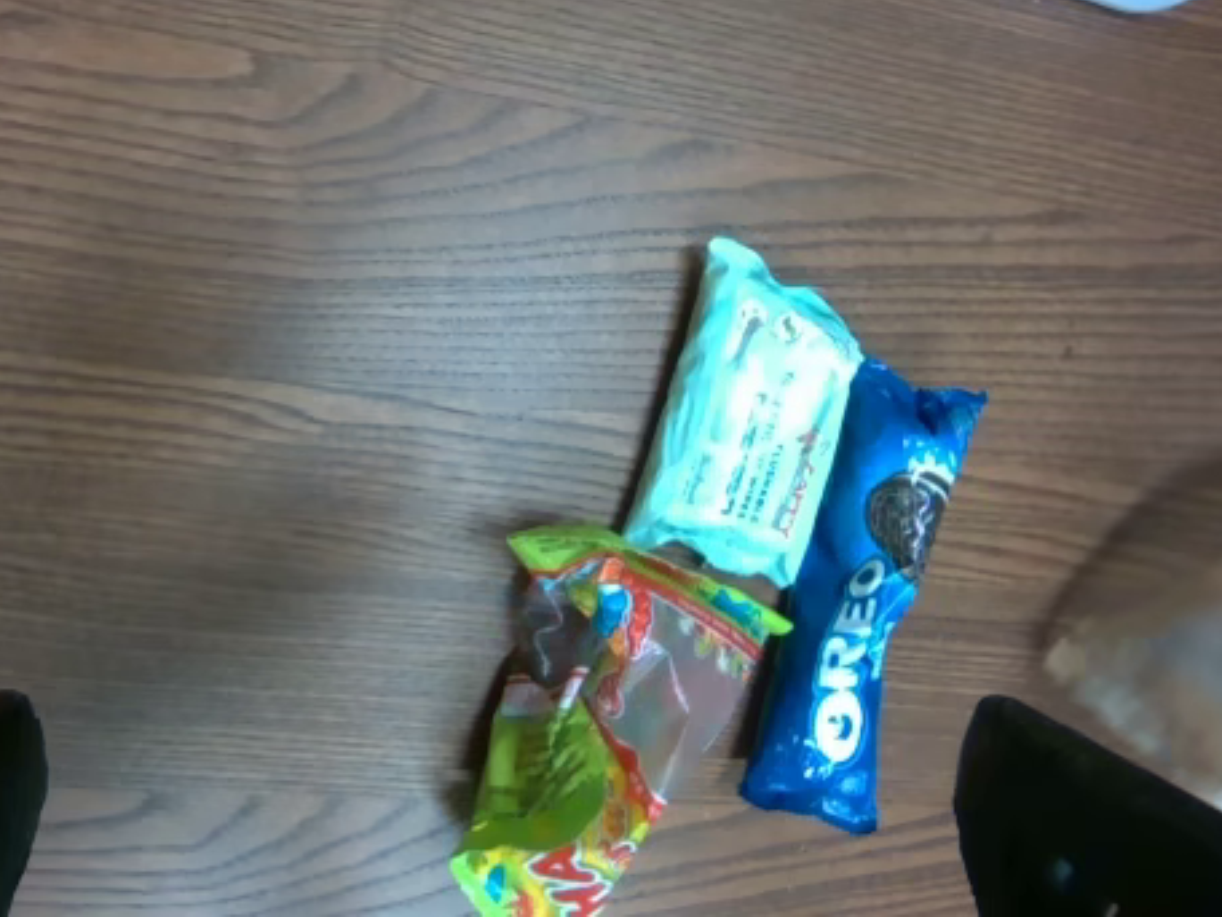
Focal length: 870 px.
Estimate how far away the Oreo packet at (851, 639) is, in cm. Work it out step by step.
Physical span ~ 18.0 cm
Edge pixels: (806, 814), (917, 389)
Span in pixels = sqrt((917 - 806)**2 + (814 - 389)**2) = 439 px
Depth = focal length * physical span / span in pixels = 870 * 18.0 / 439 = 35.7 cm
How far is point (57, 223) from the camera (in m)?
0.316
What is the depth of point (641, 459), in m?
0.364
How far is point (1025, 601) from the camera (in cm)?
40.6
